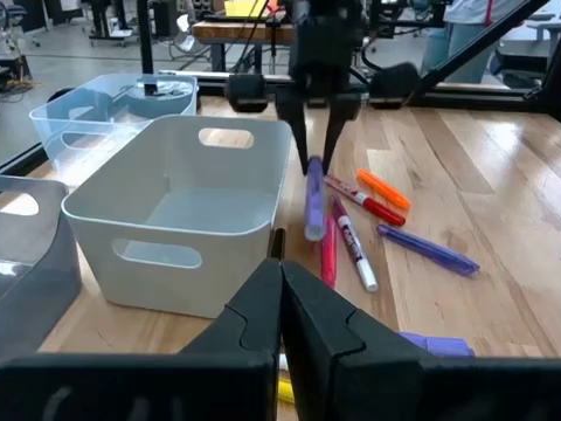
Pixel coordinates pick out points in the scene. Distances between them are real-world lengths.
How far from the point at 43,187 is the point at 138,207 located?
0.319 feet

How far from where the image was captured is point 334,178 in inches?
18.78

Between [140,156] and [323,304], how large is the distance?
32.9 centimetres

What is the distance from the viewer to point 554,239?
1.325ft

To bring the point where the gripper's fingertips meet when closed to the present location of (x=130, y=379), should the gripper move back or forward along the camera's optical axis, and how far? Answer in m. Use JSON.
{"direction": "back", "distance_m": 0.076}

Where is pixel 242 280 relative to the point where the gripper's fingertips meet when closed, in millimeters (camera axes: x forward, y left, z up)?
(142, 27, -27)

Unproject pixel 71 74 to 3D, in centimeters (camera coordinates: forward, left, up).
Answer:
(346.6, 200.1, 130.8)

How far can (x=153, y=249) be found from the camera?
0.346 metres

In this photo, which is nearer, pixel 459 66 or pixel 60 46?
pixel 459 66

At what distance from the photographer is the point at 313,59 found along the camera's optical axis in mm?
347

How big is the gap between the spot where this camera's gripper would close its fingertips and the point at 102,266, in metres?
0.198

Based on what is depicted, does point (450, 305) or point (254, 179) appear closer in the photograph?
point (450, 305)

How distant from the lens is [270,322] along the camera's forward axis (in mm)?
69

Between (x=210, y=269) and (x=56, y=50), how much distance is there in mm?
4876

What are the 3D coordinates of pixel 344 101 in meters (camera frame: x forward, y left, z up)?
(0.379, -0.062, 0.108)

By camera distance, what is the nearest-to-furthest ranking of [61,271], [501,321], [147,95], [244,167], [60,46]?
[61,271]
[501,321]
[244,167]
[147,95]
[60,46]

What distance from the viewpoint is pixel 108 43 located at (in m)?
4.138

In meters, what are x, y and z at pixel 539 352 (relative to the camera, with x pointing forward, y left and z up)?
(0.277, -0.181, -0.100)

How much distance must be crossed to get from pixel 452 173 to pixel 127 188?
42.2 cm

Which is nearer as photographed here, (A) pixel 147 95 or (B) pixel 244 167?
(B) pixel 244 167

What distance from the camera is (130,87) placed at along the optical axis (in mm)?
663

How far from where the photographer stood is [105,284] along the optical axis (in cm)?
27.3

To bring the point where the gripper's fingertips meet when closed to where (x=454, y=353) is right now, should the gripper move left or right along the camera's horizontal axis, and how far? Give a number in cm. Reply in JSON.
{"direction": "right", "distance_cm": 11.2}

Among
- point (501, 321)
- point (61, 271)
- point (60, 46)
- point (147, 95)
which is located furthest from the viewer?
point (60, 46)

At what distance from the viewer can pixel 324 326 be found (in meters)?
0.069

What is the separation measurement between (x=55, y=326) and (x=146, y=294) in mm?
73

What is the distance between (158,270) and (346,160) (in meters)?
0.374
